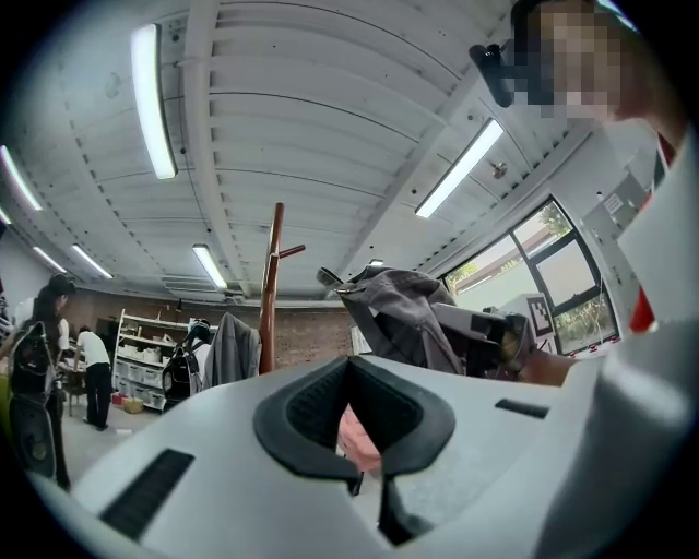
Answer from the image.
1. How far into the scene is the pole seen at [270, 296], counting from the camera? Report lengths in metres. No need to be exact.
0.3
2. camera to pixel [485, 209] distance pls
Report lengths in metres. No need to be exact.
2.0
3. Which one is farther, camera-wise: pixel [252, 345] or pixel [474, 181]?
pixel [474, 181]
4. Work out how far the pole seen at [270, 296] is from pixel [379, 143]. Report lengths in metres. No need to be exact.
1.6
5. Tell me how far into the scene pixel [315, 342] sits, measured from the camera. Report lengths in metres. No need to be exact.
3.6
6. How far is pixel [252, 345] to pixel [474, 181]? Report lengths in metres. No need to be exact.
2.6
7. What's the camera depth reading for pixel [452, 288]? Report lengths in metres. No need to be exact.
3.2
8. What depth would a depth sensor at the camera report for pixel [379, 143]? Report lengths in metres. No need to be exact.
1.2
